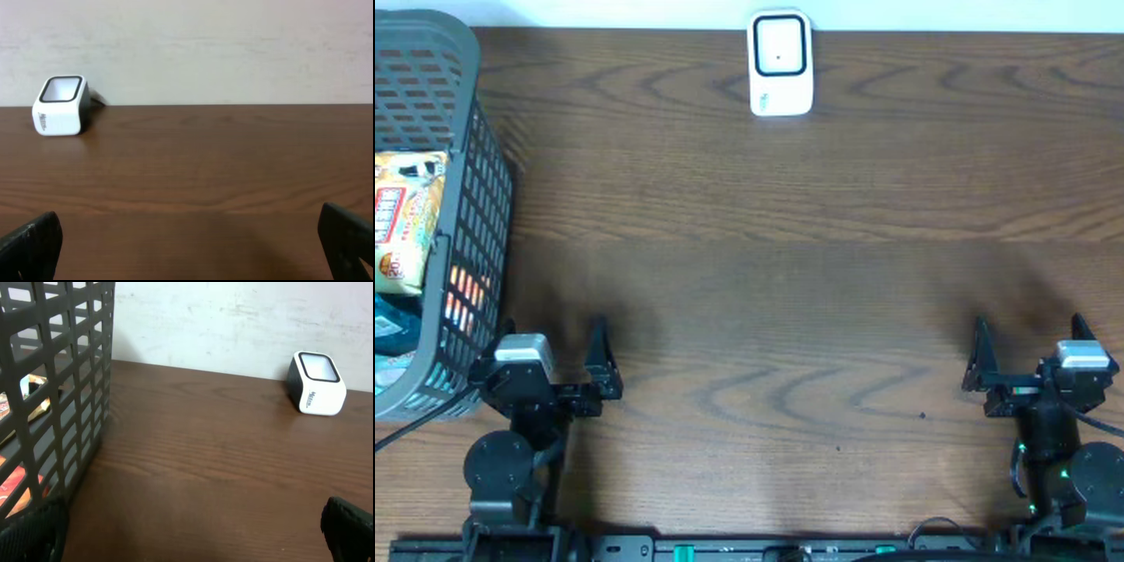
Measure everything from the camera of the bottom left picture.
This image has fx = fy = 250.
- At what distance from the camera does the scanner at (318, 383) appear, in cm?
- 46.2 cm
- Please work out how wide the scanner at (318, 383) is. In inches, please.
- 4.9 in
